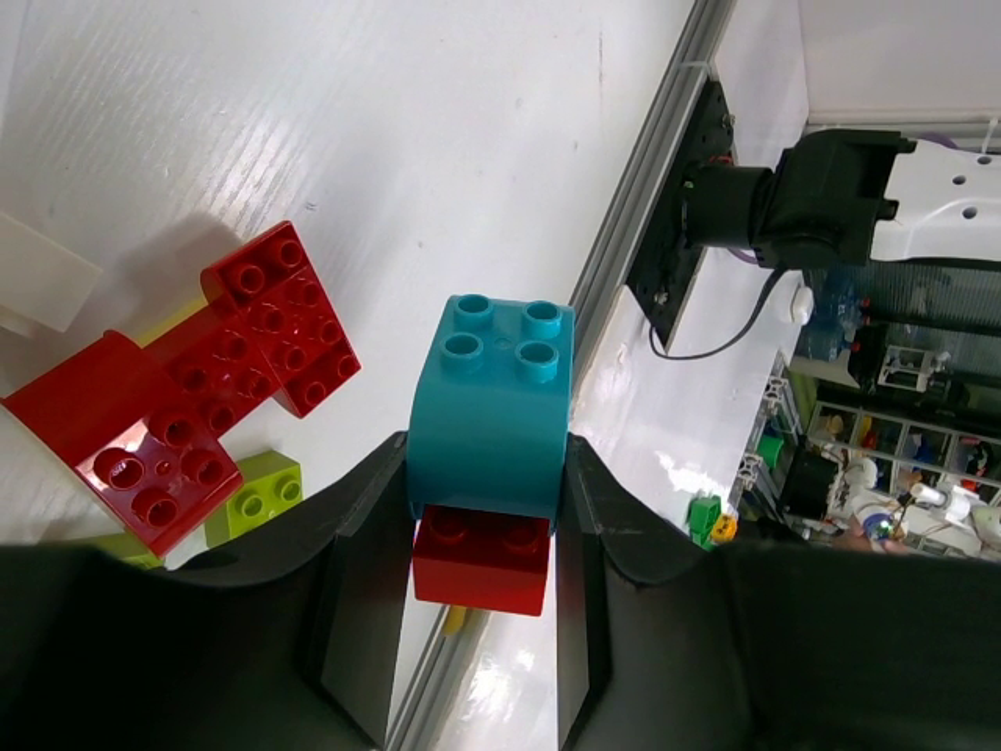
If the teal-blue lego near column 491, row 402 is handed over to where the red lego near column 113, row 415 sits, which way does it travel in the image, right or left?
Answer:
Left
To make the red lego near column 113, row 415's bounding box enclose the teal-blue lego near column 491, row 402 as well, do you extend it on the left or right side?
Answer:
Right
